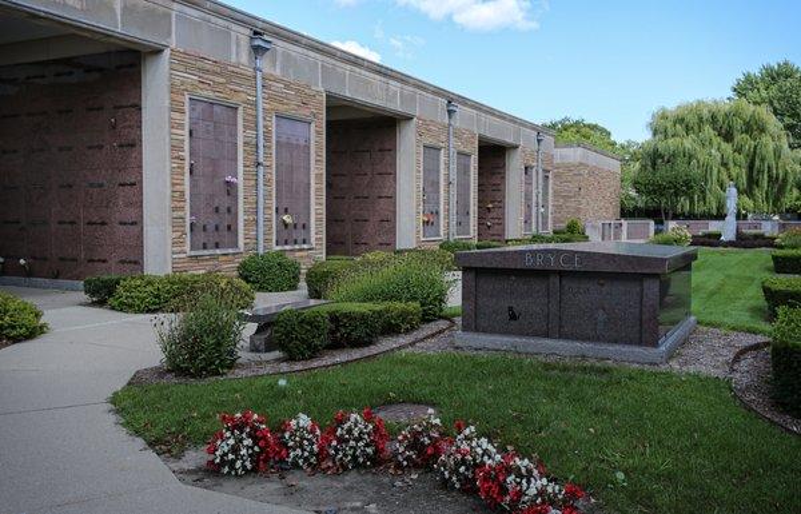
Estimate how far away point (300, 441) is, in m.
4.848
